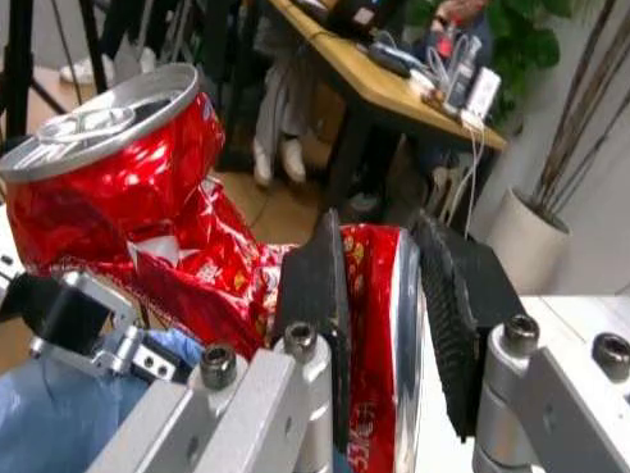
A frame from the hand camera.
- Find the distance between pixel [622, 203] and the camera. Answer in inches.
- 83.4 inches
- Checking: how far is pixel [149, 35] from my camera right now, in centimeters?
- 254.0 centimeters
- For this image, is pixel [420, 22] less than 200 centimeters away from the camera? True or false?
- false
